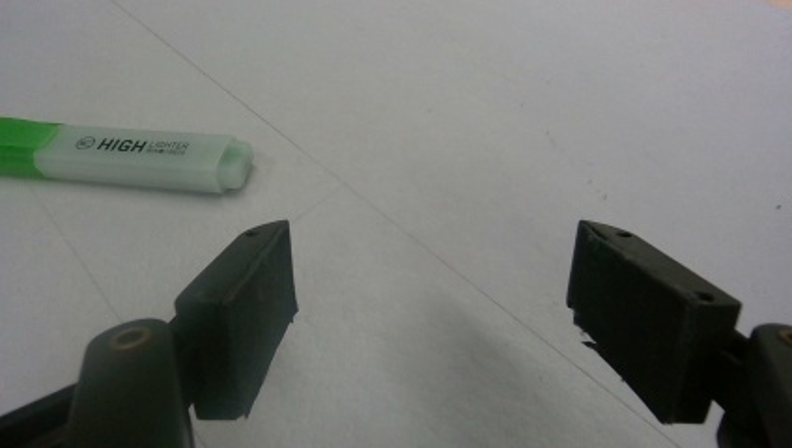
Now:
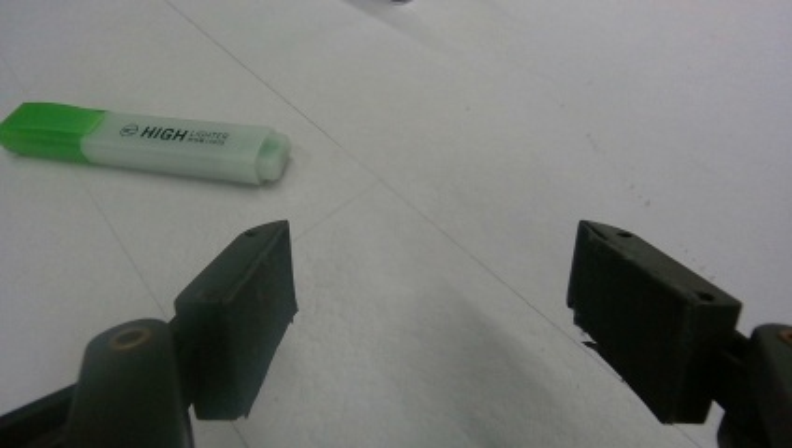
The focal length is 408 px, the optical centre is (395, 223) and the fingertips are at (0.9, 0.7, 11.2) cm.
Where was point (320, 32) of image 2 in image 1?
[282, 38]
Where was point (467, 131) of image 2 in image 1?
[430, 133]
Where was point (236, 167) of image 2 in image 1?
[197, 176]
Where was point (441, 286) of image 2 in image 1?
[408, 287]
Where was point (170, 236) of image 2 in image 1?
[131, 249]
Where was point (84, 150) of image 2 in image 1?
[37, 164]
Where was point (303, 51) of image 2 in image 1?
[265, 58]
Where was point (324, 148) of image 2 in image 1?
[287, 154]
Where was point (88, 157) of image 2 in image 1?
[43, 172]
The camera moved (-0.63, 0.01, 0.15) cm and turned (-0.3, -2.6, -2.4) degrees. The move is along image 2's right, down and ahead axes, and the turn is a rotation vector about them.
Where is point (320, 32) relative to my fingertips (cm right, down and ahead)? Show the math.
Match in image 1: (282, 38)
Lens distortion: small
Without the rotation = (282, 38) rotated by (0.3, 2.6, 2.4) degrees = (309, 33)
Parallax in x = 309 − 320 = -11 px
Pixels from centre = 309 − 395 = -86 px
Depth = (focal length × move right − pixels from centre × move ahead) / parallax = (408 × (-0.63) − (-86) × 0.15) / (-11) = (-257.04 − (-12.9)) / (-11) = -244.14 / (-11) = 22.2 cm
Right of the camera = (x − centre x) × depth / focal length = (320 − 395) × 22.2 / 408 = -4.1 cm
Down from the camera = (y − centre y) × depth / focal length = (32 − 223) × 22.2 / 408 = -10.4 cm
Offset = (right, down, depth) − fingertips = (-4.1, -10.4, 22.2) − (0.9, 0.7, 11.2) = (-5.0, -11.1, 11.0) cm
Between the fingers? no
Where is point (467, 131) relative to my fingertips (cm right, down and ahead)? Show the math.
Match in image 1: (430, 133)
Lens distortion: small, but there's too little parallax to triangulate reliably
Estimated depth ≈ 18.6 cm
Right of the camera = (x − centre x) × depth / focal length = (467 − 395) × 18.6 / 408 = 3.3 cm
Down from the camera = (y − centre y) × depth / focal length = (131 − 223) × 18.6 / 408 = -4.2 cm
Offset = (right, down, depth) − fingertips = (3.3, -4.2, 18.6) − (0.9, 0.7, 11.2) = (2.4, -4.9, 7.4) cm
Between the fingers? no
